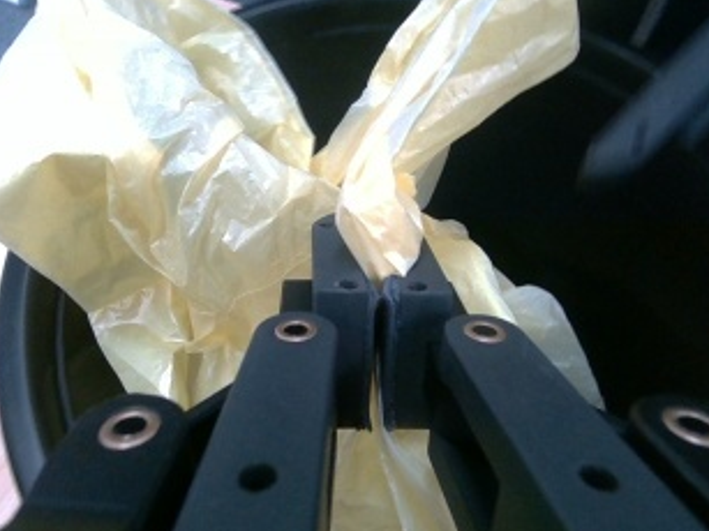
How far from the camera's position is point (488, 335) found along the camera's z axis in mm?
81

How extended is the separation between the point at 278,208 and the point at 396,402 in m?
0.055

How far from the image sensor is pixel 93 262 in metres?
0.130

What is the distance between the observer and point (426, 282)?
92 mm

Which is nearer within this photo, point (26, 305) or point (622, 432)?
point (622, 432)

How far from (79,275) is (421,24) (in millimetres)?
108

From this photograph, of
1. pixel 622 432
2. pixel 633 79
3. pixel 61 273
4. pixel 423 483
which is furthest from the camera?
pixel 633 79

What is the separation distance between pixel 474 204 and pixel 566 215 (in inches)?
1.74

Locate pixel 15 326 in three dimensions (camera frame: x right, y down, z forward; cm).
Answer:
(-8.6, 1.5, 12.2)

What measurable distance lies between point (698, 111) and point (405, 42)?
2.71 inches

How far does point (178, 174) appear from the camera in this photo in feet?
0.375

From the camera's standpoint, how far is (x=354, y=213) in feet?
0.332

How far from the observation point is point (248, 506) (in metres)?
0.049

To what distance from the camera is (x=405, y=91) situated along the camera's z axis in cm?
11.3

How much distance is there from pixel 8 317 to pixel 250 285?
6.3 cm

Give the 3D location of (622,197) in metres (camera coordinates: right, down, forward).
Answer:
(0.118, -0.030, 0.226)

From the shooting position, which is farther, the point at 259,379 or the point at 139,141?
the point at 139,141

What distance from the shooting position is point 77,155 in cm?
11.1

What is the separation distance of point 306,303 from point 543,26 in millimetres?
83

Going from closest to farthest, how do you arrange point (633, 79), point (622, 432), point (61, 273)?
point (622, 432)
point (61, 273)
point (633, 79)

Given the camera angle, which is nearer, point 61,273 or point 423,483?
point 423,483

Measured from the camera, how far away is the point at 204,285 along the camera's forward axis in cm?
12.5

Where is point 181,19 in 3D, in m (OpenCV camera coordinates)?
(-0.050, -0.071, 0.143)
